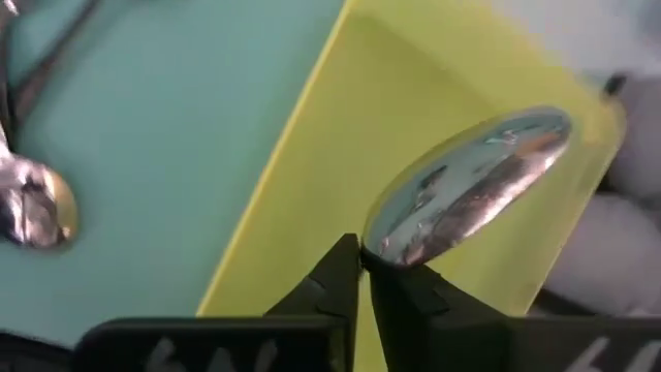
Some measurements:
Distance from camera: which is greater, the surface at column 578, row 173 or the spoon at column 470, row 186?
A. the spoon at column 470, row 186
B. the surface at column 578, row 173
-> B. the surface at column 578, row 173
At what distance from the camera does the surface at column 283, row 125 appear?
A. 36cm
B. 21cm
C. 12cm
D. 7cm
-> B. 21cm
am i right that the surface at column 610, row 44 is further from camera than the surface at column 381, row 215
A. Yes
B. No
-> A. Yes
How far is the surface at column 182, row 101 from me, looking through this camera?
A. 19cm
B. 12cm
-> A. 19cm
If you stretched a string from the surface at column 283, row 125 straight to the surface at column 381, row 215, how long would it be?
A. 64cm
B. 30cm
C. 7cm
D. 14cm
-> D. 14cm
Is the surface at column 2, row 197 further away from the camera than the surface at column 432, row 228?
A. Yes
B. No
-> A. Yes
